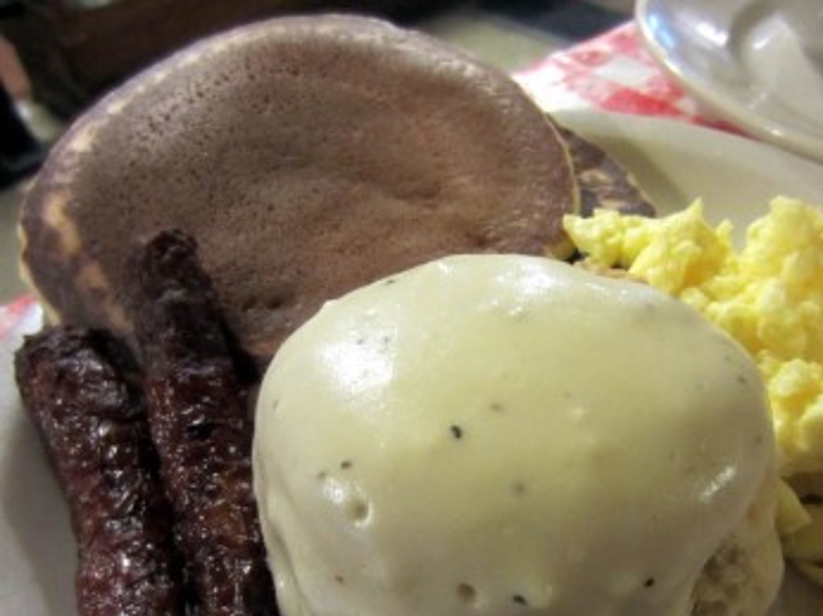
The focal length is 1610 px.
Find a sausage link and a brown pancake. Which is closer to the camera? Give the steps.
Sausage link: pixel (217, 512), depth ≈ 25.6 cm
Brown pancake: pixel (293, 172), depth ≈ 31.8 cm
Compare the depths: 25.6 < 31.8
Closer: sausage link
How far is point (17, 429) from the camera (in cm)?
28.1
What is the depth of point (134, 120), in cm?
32.3
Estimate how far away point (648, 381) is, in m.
0.239
